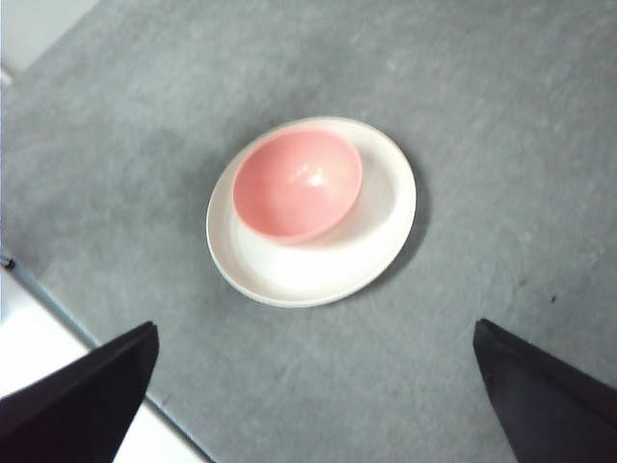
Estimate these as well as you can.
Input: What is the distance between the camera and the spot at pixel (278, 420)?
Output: 34.8 centimetres
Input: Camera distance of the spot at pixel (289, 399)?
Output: 35.3 centimetres
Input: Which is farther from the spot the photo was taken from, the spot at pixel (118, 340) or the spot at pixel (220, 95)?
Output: the spot at pixel (220, 95)
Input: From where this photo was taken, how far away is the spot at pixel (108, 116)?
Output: 57.1 centimetres
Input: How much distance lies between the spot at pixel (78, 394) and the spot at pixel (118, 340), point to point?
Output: 2.2 centimetres
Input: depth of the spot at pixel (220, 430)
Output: 35.6 centimetres
